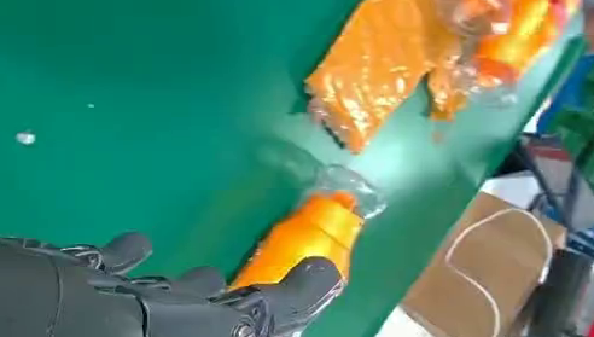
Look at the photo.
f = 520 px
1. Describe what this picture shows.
A dark robotic hand reaches over a green surface with shiny orange items and clear plastic on it, beside a cluttered area with a brown surface and a white cord.
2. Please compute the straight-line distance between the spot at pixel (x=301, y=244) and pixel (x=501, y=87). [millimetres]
279
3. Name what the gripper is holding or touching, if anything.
an orange item with clear plastic
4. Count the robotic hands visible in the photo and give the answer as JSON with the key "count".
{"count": 1}
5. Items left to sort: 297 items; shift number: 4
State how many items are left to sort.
There are 297 items left to sort.
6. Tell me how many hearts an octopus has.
An octopus has three hearts.
